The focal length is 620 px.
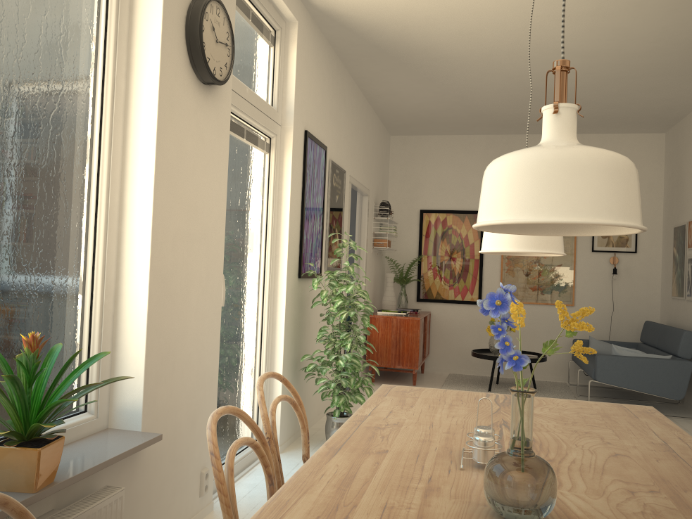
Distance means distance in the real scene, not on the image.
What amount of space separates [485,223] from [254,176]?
295 centimetres

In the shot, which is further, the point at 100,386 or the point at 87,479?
the point at 87,479

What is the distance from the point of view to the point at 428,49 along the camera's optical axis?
4.80m

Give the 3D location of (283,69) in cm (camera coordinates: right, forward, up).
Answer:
(-40, 398, 121)

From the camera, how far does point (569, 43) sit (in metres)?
4.56

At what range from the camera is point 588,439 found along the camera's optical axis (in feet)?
5.16

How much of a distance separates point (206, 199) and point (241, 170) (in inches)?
28.6

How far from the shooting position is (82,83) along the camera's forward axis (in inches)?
85.9

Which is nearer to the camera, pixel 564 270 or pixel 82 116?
pixel 82 116

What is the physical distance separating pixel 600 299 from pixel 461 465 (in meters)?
6.53

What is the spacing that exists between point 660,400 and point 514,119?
3.27 meters

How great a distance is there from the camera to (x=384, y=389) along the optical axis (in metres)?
2.15

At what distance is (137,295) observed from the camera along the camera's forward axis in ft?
7.68

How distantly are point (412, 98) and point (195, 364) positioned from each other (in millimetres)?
4180

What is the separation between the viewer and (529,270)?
7400mm

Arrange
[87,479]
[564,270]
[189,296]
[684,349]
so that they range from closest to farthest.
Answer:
[87,479], [189,296], [684,349], [564,270]

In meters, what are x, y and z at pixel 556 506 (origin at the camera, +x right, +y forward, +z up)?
(0.37, 1.09, -0.43)

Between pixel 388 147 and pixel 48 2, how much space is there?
589 cm

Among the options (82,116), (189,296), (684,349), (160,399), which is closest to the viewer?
(82,116)

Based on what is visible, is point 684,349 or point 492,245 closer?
point 492,245

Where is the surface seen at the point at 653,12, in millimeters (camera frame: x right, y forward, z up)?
(1964, 3994, 1580)

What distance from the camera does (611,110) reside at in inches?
247

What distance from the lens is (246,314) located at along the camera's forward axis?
3.61 m
